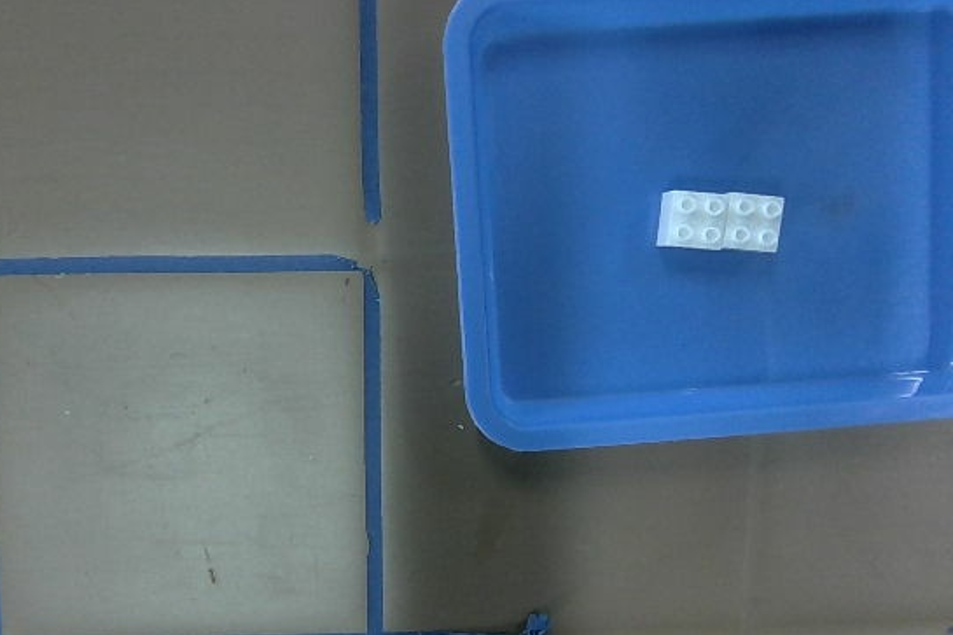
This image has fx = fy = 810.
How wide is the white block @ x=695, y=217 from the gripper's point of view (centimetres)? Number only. 3.7
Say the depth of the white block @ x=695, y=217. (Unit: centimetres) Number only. 46.6
